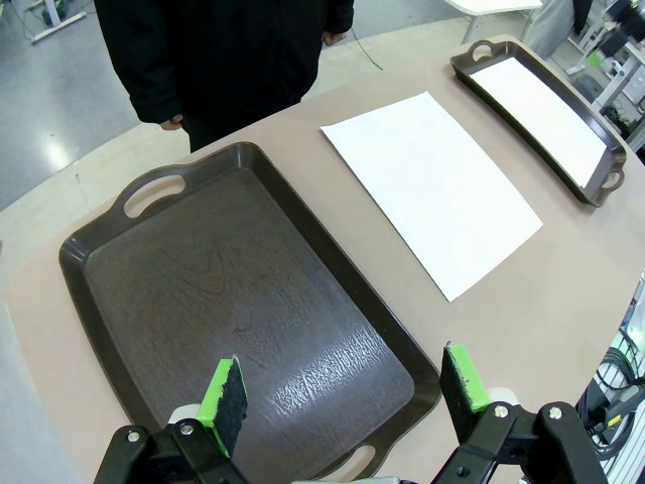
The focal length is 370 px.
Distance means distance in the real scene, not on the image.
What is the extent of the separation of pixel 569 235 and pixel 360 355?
0.402m

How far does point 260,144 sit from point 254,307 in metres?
0.225

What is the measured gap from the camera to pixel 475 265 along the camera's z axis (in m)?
0.449

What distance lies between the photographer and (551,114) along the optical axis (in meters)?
0.616

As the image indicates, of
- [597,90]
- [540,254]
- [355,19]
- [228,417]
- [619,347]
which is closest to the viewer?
[228,417]

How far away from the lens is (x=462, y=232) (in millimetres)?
466

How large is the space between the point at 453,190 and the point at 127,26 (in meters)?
0.527

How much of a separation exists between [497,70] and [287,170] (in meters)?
0.526

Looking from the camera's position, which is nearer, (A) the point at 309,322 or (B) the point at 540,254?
(A) the point at 309,322

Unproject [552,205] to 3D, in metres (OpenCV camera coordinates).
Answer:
(0.380, -0.069, 0.516)

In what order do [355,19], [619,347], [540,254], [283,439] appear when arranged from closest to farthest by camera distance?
[283,439], [540,254], [619,347], [355,19]

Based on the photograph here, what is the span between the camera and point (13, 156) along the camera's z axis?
4.624 ft

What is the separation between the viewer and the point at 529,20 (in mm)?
1510

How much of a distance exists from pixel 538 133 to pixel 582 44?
263.1cm

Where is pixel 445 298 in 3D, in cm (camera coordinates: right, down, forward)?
(15.1, 6.3, 42.5)

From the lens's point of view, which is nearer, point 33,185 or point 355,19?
point 33,185

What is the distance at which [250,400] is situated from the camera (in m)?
0.347

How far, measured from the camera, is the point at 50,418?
0.993ft

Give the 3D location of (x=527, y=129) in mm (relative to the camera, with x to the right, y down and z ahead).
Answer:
(380, -217, 576)

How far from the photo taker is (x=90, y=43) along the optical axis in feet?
5.963

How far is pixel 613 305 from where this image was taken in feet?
1.502

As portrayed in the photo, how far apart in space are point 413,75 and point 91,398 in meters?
0.689
